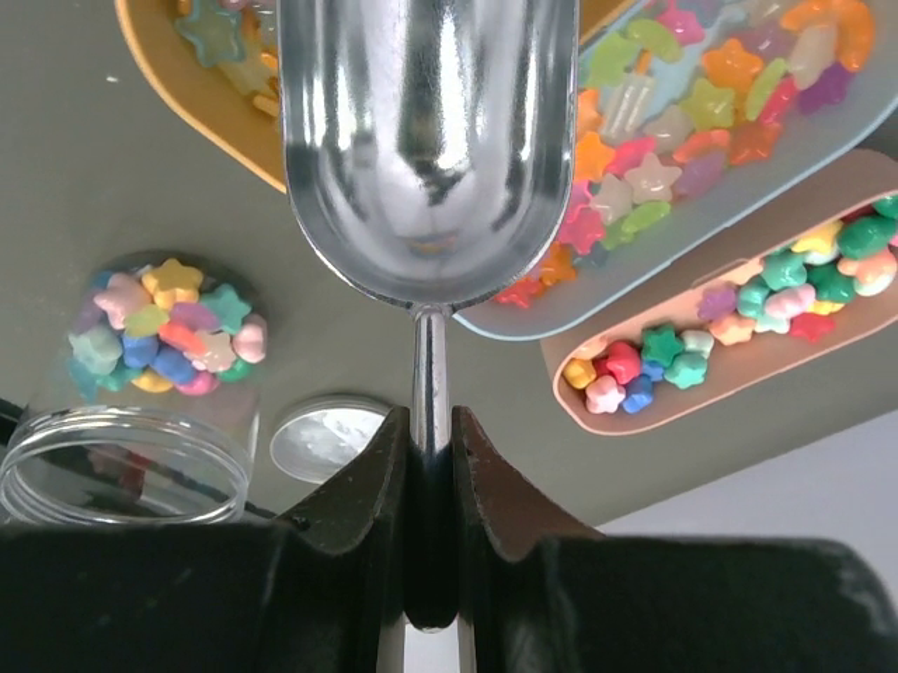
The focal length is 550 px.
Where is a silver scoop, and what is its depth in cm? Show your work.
Position in the image: (428, 108)
Opposite edges: (302, 227), (556, 227)
Apparent span = 556 - 302 = 254 px
Real span ≈ 5.2 cm
Distance from the camera = focal length · real span / apparent span = 550 · 5.2 / 254 = 11.3 cm
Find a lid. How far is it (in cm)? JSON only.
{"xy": [329, 428], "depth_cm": 34.7}
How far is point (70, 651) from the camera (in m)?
0.03
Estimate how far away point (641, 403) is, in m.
0.32
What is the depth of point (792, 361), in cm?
30.0
